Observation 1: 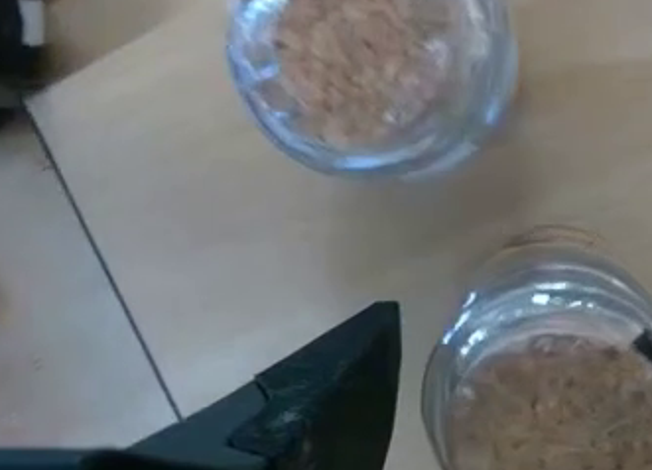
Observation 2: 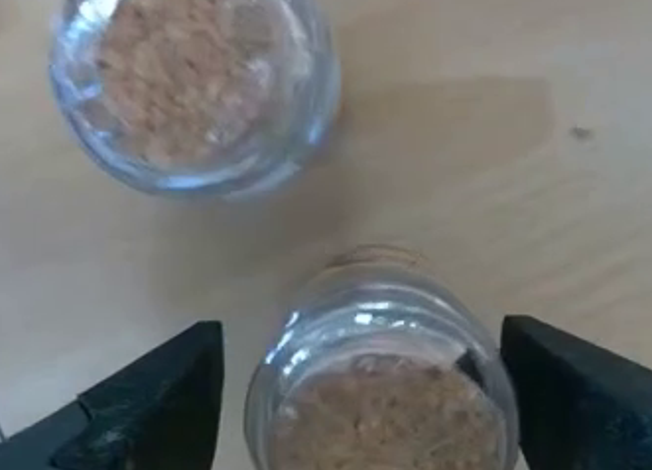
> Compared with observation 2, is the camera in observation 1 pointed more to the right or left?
left
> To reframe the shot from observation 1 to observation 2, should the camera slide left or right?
right
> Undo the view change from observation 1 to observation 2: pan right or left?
left
